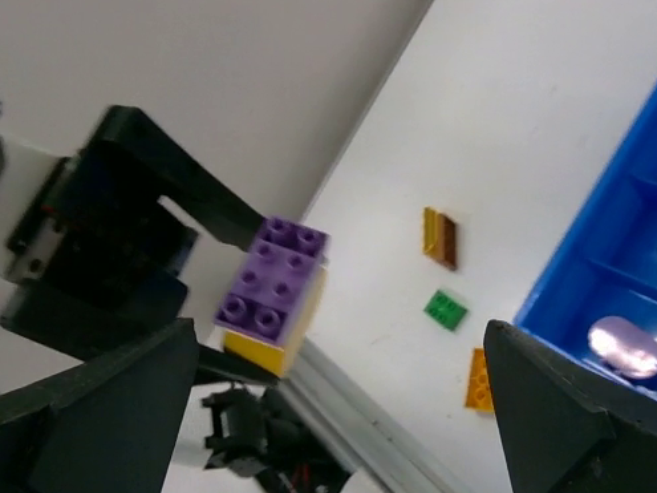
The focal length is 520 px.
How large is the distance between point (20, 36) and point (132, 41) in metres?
0.12

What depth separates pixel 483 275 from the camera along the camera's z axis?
0.58m

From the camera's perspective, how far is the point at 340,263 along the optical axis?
2.481 feet

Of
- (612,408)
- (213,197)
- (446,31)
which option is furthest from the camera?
(446,31)

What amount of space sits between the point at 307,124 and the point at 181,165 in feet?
2.02

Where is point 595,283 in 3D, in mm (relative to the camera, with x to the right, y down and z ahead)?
(255, 36, 481)

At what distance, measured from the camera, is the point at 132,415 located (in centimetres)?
10.9

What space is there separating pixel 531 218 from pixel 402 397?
0.826 feet

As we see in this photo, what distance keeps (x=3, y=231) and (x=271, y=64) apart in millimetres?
628

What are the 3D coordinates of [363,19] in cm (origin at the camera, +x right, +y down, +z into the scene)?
(5.7, -36.7, 85.0)

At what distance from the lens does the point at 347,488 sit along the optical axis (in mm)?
591

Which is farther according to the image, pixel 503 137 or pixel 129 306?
pixel 503 137

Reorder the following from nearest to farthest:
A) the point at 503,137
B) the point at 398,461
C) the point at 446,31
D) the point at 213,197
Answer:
the point at 213,197
the point at 398,461
the point at 503,137
the point at 446,31

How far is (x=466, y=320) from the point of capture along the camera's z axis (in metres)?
0.58

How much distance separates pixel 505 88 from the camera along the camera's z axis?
66.6 cm

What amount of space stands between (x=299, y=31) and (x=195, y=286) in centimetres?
42.9

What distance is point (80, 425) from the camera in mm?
90

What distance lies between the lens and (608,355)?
42.5 cm

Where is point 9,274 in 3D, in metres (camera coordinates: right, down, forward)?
(-0.138, 0.012, 0.232)

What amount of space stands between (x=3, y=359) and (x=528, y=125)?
78.8 cm

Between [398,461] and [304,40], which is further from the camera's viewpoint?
[304,40]

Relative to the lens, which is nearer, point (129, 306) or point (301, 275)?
point (301, 275)

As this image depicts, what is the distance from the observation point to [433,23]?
81.5cm
